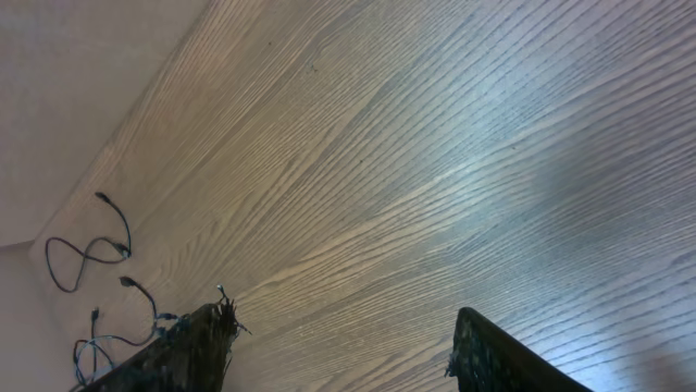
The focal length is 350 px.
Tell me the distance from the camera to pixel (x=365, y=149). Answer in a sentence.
I'd say 42.1 cm.
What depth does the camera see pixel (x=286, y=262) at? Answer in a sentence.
It's 50.5 cm away.
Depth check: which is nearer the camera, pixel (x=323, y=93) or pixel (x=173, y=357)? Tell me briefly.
Going with pixel (x=173, y=357).
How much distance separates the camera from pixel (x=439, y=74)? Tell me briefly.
37.0 cm.
